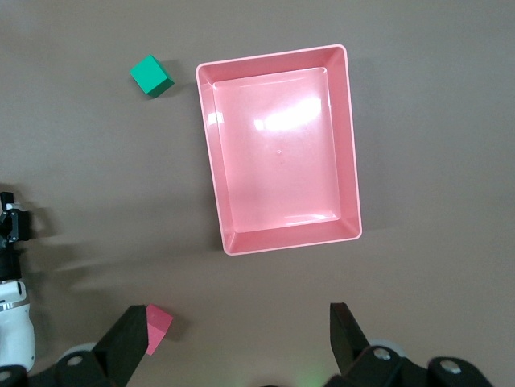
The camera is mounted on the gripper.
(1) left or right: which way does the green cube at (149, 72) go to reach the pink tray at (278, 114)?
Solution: right
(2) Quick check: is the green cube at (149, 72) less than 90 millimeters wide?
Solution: Yes.
